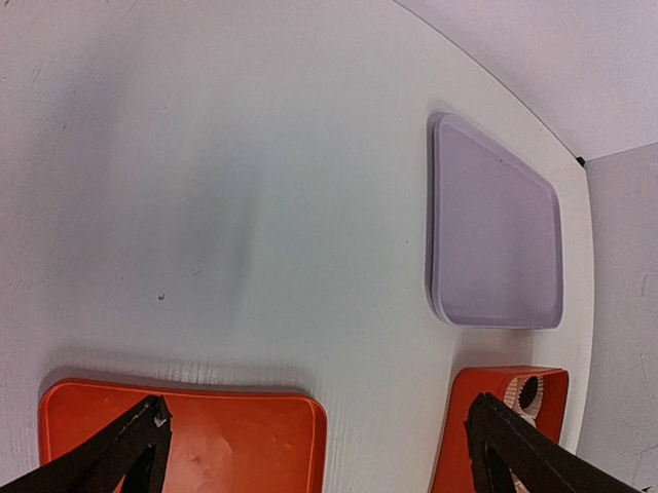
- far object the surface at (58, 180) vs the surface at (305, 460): the surface at (305, 460)
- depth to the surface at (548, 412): 14 in
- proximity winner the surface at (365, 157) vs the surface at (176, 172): the surface at (176, 172)
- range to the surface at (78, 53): 7 in
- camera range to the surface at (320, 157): 10 in
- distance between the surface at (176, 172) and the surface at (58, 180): 3 in
